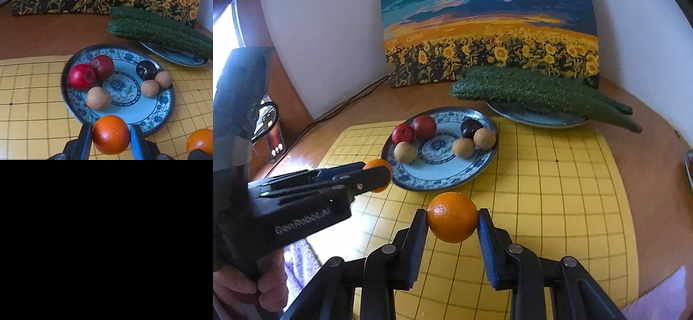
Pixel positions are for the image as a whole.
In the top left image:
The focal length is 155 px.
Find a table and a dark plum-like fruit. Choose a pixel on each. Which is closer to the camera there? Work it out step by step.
Table: at (27, 37), depth ≈ 24.5 cm
Dark plum-like fruit: at (146, 70), depth ≈ 20.0 cm
Comparison: 20.0 < 24.5
Closer to the camera: dark plum-like fruit
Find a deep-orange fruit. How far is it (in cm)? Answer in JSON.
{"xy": [111, 134], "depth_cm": 11.0}
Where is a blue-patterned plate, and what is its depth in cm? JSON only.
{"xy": [156, 115], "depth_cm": 18.2}
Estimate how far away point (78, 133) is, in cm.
15.8
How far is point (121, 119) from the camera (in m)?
0.12
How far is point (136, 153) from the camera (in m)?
0.09
